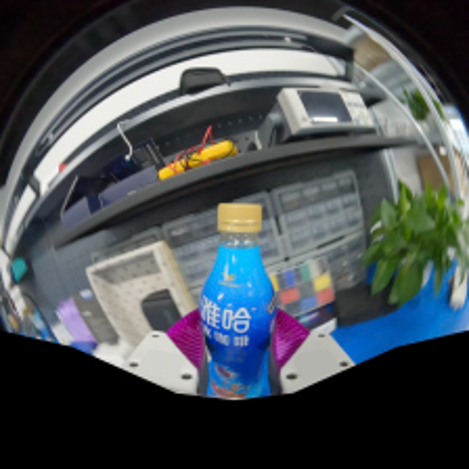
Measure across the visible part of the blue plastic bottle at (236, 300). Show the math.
Real size ≈ 4.6 cm
Edges: (199, 300), (275, 300)
Size in pixels = 275 − 199 = 76 px
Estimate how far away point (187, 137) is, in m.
0.552
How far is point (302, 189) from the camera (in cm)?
44.5
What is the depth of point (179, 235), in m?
0.446
